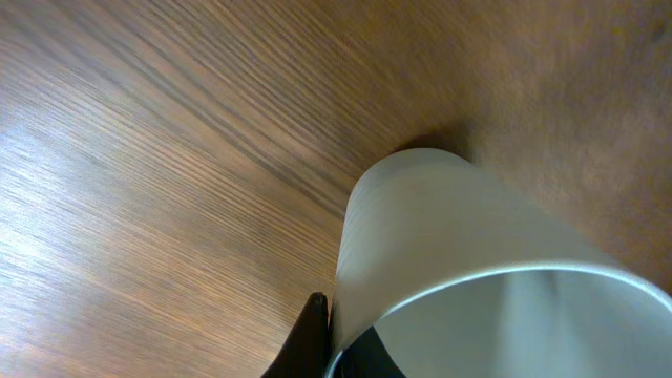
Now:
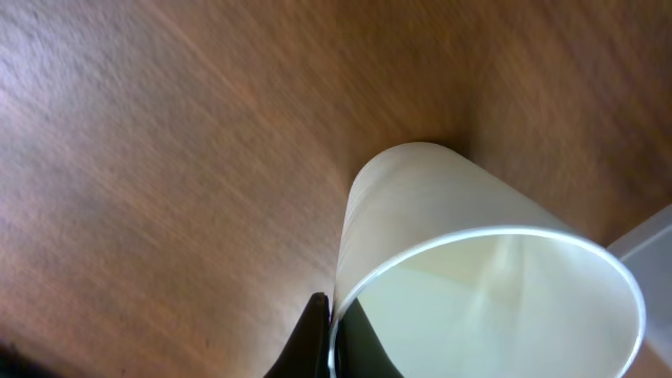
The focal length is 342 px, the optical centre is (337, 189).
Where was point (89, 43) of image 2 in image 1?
[74, 312]
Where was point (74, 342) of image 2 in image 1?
out of view
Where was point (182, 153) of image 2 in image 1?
[157, 359]
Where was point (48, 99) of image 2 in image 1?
[58, 343]
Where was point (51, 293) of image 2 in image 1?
out of view
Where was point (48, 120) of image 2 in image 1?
[61, 353]
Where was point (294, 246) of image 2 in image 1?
out of view
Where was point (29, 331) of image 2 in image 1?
out of view
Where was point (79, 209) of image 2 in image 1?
out of view
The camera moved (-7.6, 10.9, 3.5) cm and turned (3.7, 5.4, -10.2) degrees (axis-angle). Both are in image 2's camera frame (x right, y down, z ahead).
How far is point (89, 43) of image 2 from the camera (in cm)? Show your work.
Same point in image 1: (74, 312)
Lens distortion: small
Corrected for the turn = (74, 312) rotated by (-3.7, -5.4, 10.2) degrees = (-11, 292)
Disparity in y = 292 - 43 = 249 px
Pixels from centre = 292 - 189 = 103 px
Depth = (focal length * move down - pixels from centre * move ahead) / disparity = (342 * 10.9 - 103 * 3.5) / 249 = (3727.8 - 360.5) / 249 = 3367.3 / 249 = 13.5 cm
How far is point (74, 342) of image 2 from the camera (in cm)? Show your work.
Same point in image 1: out of view, so can't triangulate
Depth by eye ~ 19.8 cm
